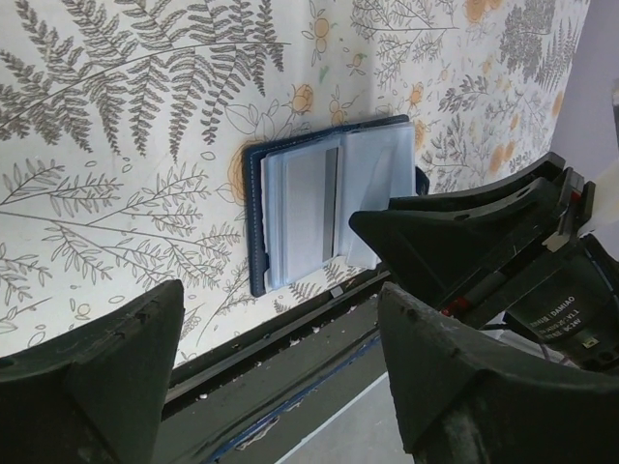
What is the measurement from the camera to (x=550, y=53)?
575mm

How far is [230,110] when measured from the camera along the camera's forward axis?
0.226 metres

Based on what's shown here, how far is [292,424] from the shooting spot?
36.8cm

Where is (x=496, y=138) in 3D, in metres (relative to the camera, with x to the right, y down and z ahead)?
(0.230, -0.115, 0.526)

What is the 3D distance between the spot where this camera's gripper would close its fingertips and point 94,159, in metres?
0.104

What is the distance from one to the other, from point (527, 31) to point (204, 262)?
1.560 feet

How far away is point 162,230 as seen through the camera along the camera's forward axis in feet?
0.708

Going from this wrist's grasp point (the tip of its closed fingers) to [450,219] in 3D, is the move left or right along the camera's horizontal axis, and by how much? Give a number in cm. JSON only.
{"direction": "right", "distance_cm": 8.9}

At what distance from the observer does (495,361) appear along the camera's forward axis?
0.079 metres

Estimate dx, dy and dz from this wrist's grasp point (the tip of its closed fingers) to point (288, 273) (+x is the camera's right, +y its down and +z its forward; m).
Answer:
(-0.003, 0.008, 0.140)

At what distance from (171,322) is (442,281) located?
0.565 ft

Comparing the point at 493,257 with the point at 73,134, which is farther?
the point at 493,257

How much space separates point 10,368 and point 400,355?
94 millimetres

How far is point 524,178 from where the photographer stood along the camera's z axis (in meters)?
0.241

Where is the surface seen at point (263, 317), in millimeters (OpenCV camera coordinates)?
(-34, 62, 299)

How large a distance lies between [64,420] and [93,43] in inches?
6.09

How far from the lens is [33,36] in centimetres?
15.0

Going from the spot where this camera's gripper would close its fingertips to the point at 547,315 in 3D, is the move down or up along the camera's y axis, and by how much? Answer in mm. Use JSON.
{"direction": "down", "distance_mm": 23}

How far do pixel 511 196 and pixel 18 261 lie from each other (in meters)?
0.235

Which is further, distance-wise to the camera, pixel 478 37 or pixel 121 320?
pixel 478 37

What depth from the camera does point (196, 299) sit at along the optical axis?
0.247 metres

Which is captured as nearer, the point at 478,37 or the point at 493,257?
the point at 493,257

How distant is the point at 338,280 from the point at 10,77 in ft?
0.882

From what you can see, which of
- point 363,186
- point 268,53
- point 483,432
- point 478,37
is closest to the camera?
point 483,432

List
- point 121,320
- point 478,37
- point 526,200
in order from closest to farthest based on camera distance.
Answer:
point 121,320, point 526,200, point 478,37

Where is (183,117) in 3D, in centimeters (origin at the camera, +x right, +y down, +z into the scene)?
(-6.4, -5.8, 20.6)

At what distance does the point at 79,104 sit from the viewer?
16.8 centimetres
